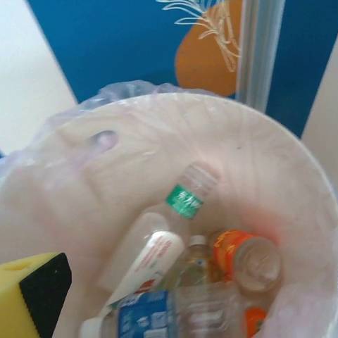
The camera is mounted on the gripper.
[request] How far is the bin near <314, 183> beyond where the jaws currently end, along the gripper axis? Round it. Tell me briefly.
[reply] 12 centimeters along the approach axis.
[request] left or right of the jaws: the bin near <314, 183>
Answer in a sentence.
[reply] I'm going with right.
